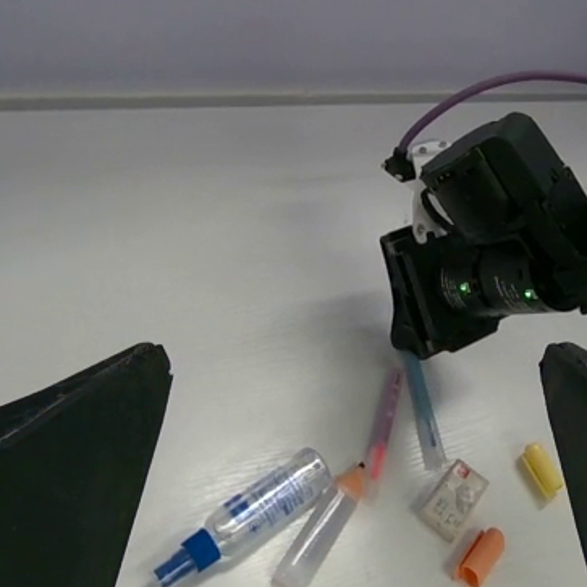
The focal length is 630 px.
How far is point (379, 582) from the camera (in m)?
0.426
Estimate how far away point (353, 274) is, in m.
0.590
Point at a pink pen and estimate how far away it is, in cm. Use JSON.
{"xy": [393, 385], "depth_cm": 52.4}
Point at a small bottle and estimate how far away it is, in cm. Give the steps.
Position in the image: (270, 503)
Opposite edges: (159, 583), (325, 463)
Span in pixels = sqrt((325 - 159)**2 + (583 - 463)**2) = 205 px
True span ~ 12.8 cm
Distance = focal length * true span / span in pixels = 630 * 12.8 / 205 = 39.3 cm
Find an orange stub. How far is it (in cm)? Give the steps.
Position in the image: (482, 555)
Opposite edges: (466, 581), (498, 530)
Span in pixels = sqrt((498 - 466)**2 + (581 - 530)**2) = 60 px
True span ~ 4.1 cm
Distance = focal length * true span / span in pixels = 630 * 4.1 / 60 = 43.0 cm
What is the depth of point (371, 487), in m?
0.465
